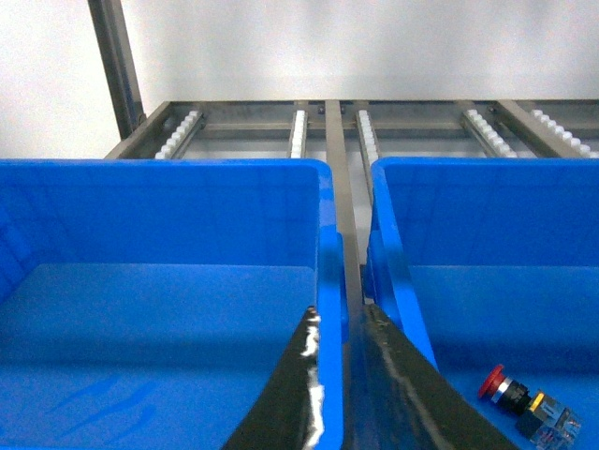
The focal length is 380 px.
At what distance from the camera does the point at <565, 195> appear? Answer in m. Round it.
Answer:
0.44 meters
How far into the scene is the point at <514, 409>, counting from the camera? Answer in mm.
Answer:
352 millimeters
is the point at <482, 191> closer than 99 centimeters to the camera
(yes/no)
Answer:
Yes
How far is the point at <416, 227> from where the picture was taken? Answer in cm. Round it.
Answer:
48 centimeters
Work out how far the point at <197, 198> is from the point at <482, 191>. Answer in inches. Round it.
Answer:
13 inches
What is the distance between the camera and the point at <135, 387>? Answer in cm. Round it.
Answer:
40 centimeters
